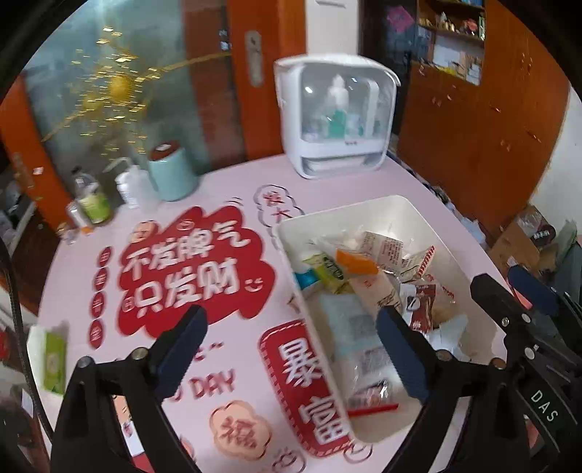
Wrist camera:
<question>how far the white plastic bin near (367, 207) from the mint canister near (171, 171)</question>
<answer>~43.8 centimeters</answer>
<question>Give an estimate of the distance between the squeeze bottle near (131, 185) and point (407, 355).</question>
<answer>59.8 centimeters</answer>
<question>What's the distance from my viewpoint to the squeeze bottle near (131, 185)?</question>
<answer>I'd say 43.5 centimeters.</answer>
<question>Who's farther from the camera here, the white plastic bin near (367, 207) or the mint canister near (171, 171)?</question>
<answer>Probably the mint canister.</answer>
<question>Give me the range from the camera to point (320, 98).</question>
<answer>I'd say 40.4 centimeters.</answer>
